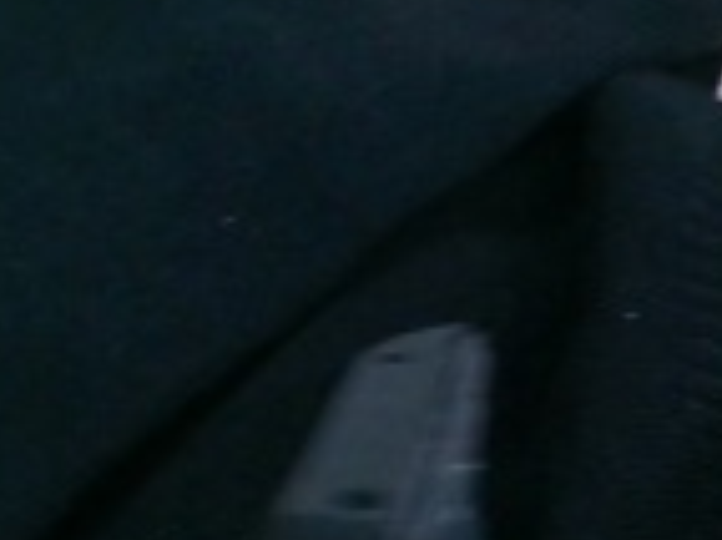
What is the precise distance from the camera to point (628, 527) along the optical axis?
91mm

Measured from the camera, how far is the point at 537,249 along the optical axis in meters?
0.13

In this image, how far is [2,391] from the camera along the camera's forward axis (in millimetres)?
116

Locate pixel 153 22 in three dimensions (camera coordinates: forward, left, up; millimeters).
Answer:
(154, 26, 32)

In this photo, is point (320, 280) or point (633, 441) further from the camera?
point (320, 280)

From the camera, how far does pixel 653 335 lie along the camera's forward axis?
100 millimetres

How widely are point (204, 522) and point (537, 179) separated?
0.06 meters

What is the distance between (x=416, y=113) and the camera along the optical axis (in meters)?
0.14

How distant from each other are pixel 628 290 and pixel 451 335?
0.058 feet

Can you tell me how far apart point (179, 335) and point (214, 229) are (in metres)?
0.02

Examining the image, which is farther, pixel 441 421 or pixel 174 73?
pixel 174 73

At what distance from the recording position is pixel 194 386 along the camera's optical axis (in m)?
0.12

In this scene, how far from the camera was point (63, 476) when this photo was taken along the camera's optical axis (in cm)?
10.8

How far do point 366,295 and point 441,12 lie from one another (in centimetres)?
4.9

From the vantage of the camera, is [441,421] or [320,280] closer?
[441,421]

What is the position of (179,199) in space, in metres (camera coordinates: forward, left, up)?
(0.133, 0.020, 0.008)

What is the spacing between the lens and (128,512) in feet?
0.36

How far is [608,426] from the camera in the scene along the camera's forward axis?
95 millimetres

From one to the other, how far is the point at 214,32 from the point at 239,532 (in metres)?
0.07

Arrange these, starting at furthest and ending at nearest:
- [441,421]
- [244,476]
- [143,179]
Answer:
1. [143,179]
2. [244,476]
3. [441,421]

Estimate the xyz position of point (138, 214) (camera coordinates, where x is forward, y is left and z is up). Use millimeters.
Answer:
(132, 24, 6)

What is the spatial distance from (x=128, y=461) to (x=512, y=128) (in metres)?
0.06

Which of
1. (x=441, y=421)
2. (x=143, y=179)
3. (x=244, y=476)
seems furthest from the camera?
(x=143, y=179)
